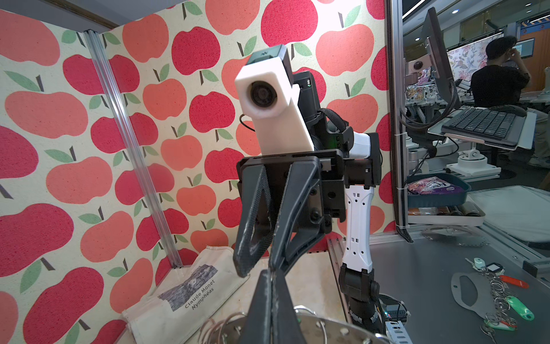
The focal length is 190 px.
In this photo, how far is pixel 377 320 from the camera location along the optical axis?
0.491m

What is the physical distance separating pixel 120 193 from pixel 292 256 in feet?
2.830

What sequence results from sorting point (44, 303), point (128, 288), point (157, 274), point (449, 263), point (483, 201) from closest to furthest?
point (44, 303), point (449, 263), point (128, 288), point (157, 274), point (483, 201)

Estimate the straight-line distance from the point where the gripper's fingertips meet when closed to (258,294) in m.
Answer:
0.020

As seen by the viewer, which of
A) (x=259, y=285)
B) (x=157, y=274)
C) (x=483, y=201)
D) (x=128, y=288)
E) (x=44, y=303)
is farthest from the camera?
(x=483, y=201)

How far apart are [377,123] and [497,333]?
57.5cm

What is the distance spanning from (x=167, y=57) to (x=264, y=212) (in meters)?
0.793

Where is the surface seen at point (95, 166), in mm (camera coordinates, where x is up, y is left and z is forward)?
(7, 618, 678)

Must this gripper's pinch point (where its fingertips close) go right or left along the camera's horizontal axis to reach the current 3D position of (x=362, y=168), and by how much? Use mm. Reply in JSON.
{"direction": "right", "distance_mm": 229}

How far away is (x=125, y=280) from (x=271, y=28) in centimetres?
99.0

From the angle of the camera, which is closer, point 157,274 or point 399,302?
point 399,302

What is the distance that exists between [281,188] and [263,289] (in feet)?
0.335

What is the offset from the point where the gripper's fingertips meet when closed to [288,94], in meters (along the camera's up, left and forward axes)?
(0.102, -0.014, 0.049)

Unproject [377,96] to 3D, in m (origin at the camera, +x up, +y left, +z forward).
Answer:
(0.238, -0.376, 0.677)

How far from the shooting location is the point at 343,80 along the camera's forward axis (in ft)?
2.211

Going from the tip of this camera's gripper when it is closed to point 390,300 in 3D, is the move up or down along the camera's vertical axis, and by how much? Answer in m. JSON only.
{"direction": "down", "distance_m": 0.294}

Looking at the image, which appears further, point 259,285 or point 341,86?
point 341,86

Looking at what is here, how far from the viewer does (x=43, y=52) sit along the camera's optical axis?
1.943ft

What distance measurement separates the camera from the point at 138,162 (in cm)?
81.8

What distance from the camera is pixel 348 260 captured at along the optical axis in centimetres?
48.3

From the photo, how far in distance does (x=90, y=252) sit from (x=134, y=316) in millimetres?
246

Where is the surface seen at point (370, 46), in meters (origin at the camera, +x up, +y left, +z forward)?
(0.379, -0.332, 0.641)

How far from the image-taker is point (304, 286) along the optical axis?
0.646 metres

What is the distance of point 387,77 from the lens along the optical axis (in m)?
0.658

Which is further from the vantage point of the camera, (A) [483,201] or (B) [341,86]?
(A) [483,201]

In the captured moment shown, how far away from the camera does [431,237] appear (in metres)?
0.722

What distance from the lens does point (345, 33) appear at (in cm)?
63.8
